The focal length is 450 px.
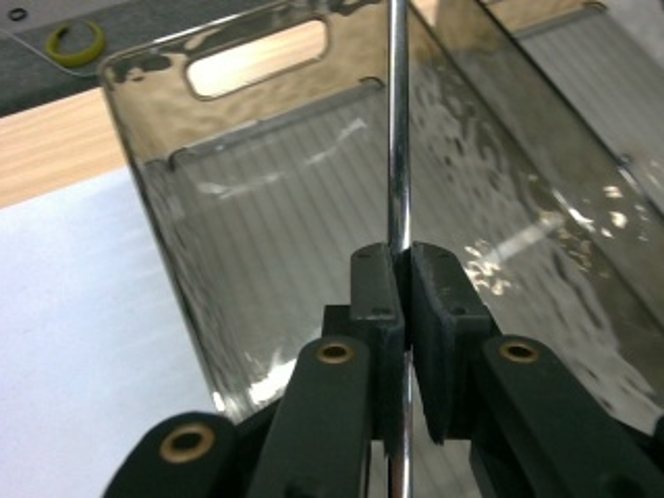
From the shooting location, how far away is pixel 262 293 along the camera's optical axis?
0.248m

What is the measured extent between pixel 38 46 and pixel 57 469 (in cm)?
144.0

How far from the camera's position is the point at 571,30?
31.8 cm

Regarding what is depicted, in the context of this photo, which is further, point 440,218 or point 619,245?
point 440,218

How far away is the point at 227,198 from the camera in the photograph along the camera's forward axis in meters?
0.275

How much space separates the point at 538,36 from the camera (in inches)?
12.47

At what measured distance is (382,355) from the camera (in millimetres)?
77

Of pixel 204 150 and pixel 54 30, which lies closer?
pixel 204 150

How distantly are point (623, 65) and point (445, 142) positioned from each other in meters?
0.165

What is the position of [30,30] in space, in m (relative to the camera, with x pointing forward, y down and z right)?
(1.331, -0.621, -0.852)

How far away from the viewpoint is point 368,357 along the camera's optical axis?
0.230ft

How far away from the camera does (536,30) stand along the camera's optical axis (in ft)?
1.047

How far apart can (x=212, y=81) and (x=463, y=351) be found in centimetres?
24.0

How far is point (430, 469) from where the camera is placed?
0.671 feet

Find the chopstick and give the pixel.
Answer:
(399,133)

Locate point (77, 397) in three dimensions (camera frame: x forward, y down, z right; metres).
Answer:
(0.233, 0.074, -0.127)

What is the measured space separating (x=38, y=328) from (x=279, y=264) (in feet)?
0.432

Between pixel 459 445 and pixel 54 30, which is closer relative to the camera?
pixel 459 445
